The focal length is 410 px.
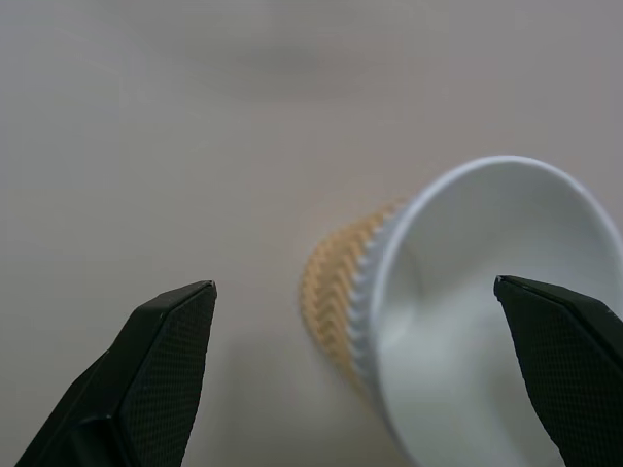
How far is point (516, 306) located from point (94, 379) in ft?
0.285

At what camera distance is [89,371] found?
0.064 m

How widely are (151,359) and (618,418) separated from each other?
74mm

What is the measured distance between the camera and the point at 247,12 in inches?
6.37

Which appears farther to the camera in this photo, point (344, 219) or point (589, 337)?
point (344, 219)

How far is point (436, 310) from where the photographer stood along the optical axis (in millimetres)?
160

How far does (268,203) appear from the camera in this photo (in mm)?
162

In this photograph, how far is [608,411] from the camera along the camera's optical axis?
6.4 cm

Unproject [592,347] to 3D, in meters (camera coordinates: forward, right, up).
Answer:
(0.067, 0.047, -0.019)

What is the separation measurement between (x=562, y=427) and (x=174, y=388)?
0.073m

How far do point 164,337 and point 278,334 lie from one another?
0.294 ft

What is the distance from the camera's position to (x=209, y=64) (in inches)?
6.16

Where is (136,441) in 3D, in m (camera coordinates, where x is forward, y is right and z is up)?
(0.060, -0.026, -0.031)

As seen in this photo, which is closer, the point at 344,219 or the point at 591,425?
the point at 591,425

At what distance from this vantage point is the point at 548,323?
0.261ft

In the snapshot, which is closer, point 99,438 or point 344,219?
point 99,438

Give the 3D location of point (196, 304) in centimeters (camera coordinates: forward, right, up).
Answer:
(8.9, -2.5, -1.6)

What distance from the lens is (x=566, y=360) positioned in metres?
0.073

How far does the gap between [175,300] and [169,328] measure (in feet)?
0.033

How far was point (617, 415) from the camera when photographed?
0.204 feet
